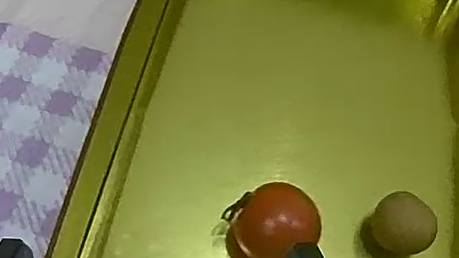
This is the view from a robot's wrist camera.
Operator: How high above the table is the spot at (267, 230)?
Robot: Its height is 2.4 centimeters.
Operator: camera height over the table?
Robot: The camera is at 19.3 centimeters.
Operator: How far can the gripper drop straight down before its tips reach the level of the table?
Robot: I'd estimate 6.4 centimeters.
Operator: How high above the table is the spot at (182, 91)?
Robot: Its height is 0.0 centimeters.
